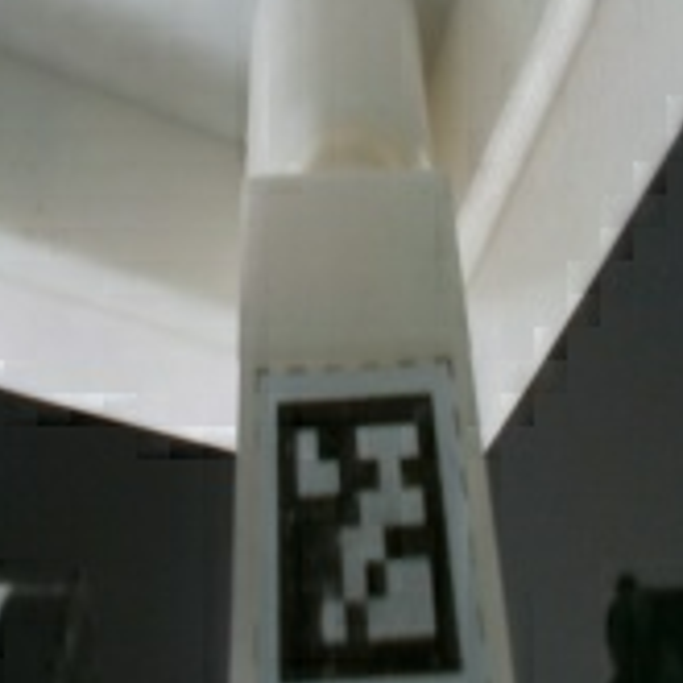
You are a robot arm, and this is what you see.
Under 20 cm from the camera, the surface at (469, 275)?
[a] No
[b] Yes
b

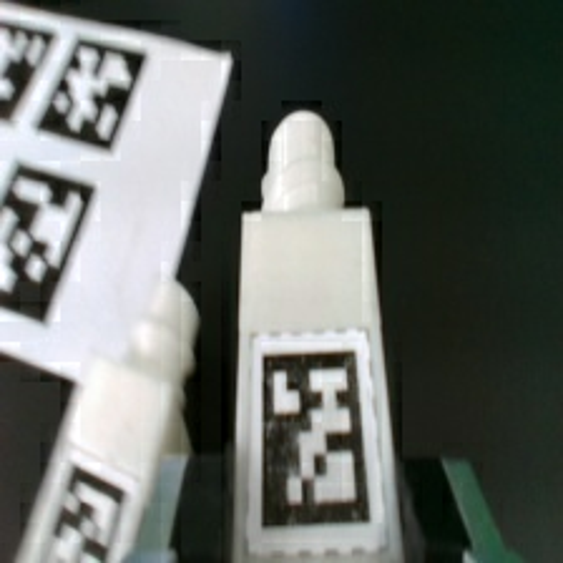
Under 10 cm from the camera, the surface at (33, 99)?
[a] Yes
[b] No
b

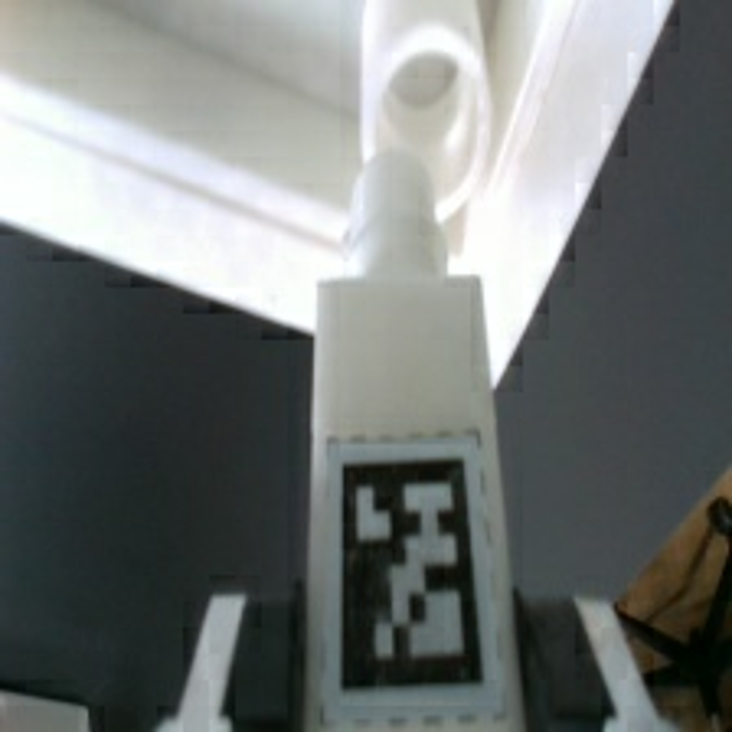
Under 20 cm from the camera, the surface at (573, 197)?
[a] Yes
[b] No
a

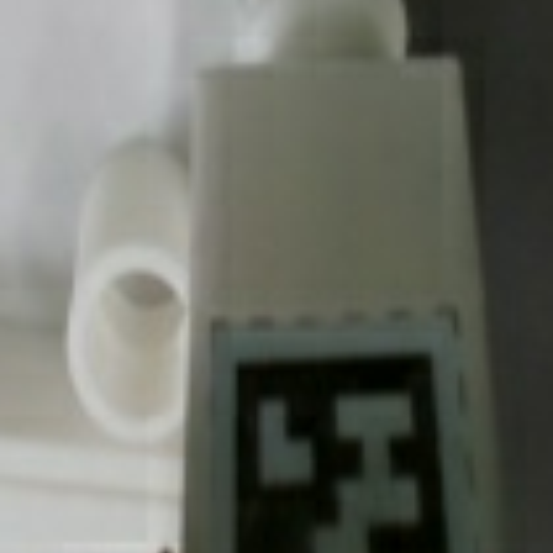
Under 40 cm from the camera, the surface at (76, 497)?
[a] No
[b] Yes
b

